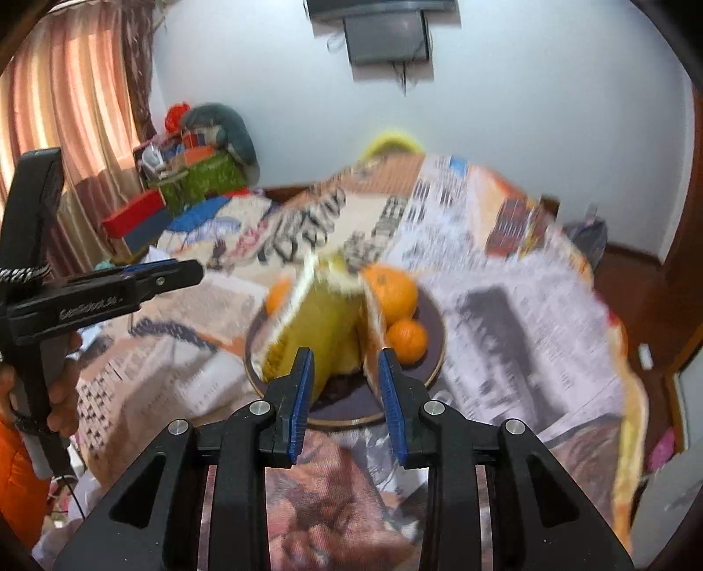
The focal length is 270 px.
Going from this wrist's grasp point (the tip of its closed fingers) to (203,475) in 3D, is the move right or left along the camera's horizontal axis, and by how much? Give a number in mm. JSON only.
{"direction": "left", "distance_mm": 43}

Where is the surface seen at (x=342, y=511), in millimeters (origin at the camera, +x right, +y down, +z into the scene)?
(0, 150, 141)

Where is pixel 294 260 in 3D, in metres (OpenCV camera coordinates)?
(-0.072, -0.047, 0.402)

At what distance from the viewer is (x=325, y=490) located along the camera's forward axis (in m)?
0.155

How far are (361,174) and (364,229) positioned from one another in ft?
0.666

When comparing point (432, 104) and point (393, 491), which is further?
point (432, 104)

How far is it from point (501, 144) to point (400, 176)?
1020 mm

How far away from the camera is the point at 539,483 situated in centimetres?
4.3

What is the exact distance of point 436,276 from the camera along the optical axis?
1.040 ft

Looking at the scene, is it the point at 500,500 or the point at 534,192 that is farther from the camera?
the point at 534,192

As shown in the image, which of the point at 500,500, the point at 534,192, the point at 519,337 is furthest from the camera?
the point at 534,192

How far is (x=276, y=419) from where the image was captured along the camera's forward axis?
77 mm

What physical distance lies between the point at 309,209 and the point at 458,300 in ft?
1.146

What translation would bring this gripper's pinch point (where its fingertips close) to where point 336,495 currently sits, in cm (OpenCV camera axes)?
(-0.6, 10.6, 2.2)

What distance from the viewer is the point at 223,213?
970 millimetres

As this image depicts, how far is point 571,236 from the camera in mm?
953

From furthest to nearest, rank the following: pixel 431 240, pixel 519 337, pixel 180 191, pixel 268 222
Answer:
pixel 180 191, pixel 268 222, pixel 431 240, pixel 519 337

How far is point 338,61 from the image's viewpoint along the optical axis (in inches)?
41.12

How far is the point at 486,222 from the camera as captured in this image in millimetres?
429

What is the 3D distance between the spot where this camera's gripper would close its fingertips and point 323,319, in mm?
52

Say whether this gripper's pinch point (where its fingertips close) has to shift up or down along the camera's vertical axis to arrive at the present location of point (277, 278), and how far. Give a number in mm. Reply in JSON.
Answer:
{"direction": "up", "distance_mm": 54}

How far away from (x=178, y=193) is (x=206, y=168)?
0.235 m

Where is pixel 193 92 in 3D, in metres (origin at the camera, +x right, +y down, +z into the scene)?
(-1.048, -1.394, 1.307)

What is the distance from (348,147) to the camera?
1.388 m

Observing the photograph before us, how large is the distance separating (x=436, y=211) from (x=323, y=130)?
1188 mm

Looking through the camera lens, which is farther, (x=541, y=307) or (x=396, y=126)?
(x=396, y=126)

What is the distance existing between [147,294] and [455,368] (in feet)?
0.790
